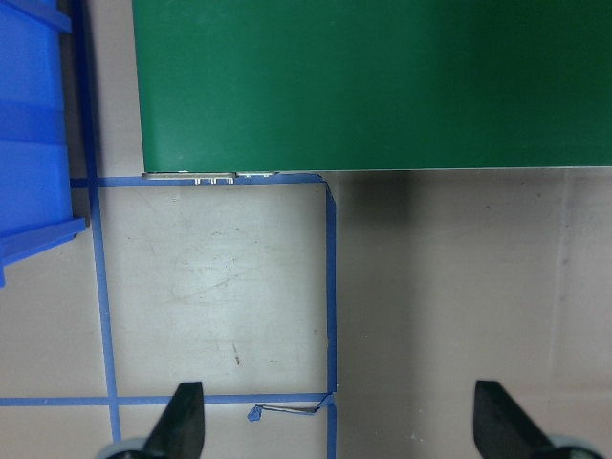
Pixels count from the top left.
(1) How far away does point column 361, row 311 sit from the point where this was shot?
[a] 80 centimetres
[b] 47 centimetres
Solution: [b] 47 centimetres
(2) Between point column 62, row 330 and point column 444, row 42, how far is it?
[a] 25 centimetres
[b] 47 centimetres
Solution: [b] 47 centimetres
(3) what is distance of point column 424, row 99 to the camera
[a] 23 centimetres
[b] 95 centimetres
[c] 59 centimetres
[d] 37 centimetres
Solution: [d] 37 centimetres
